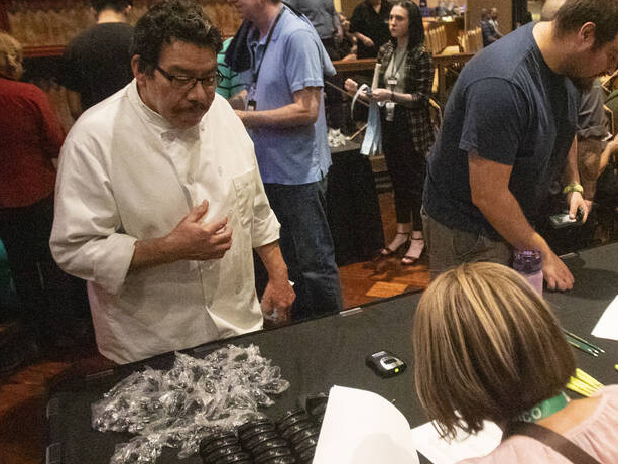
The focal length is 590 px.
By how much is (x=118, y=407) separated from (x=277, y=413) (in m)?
0.33

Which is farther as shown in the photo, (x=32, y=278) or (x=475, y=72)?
(x=32, y=278)

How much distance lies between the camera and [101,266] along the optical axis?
4.55 ft

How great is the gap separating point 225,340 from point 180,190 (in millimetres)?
398

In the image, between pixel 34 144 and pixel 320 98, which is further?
pixel 34 144

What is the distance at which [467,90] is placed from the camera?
1682 millimetres

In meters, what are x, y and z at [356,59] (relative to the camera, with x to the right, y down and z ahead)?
(0.43, -1.53, 5.20)

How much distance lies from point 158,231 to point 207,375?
371mm

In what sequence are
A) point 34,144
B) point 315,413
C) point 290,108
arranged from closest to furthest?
point 315,413 < point 290,108 < point 34,144

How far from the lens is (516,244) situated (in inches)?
66.4

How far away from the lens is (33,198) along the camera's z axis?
297 cm

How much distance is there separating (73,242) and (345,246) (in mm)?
2518

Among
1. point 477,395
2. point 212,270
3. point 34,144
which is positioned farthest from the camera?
point 34,144

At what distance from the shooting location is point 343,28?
6136 millimetres

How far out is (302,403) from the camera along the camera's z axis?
4.03 ft

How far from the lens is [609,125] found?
11.9 ft

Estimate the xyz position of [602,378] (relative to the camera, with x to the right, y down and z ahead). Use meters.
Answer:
(0.67, 0.34, 1.30)

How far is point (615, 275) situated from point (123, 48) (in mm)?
2483

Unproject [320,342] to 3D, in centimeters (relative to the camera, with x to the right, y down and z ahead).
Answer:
(3, 28, 154)

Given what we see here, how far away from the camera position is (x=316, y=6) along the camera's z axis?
16.8ft

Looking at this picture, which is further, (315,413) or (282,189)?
(282,189)

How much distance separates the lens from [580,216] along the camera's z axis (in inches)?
83.4

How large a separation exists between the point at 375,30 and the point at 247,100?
336cm
